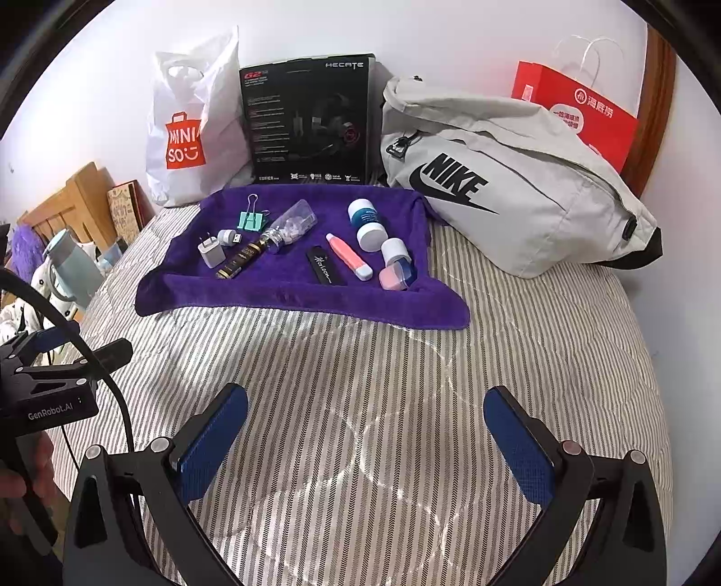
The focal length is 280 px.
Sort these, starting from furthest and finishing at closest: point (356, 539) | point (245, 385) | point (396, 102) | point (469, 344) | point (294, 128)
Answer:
point (294, 128) → point (396, 102) → point (469, 344) → point (245, 385) → point (356, 539)

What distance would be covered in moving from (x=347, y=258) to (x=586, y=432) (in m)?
0.335

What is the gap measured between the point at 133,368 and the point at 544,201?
0.505m

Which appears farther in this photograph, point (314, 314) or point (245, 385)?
point (314, 314)

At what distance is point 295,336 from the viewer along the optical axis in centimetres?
27.0

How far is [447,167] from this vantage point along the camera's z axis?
31.9 cm

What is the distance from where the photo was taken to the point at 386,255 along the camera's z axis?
304mm

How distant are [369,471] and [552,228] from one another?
0.992 feet

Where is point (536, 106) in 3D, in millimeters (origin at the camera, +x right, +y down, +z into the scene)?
(216, -253, 232)

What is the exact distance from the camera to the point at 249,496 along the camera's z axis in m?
0.171

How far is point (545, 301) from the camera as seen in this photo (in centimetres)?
30.2

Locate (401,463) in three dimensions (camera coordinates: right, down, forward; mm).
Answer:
(28, 126, 195)

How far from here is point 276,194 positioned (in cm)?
39.3

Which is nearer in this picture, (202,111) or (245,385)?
(245,385)

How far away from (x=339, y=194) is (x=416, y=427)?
33.0 cm

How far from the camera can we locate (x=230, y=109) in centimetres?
32.5

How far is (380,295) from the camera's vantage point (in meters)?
0.256

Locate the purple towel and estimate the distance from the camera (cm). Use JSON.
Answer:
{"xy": [289, 293], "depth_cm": 26.6}
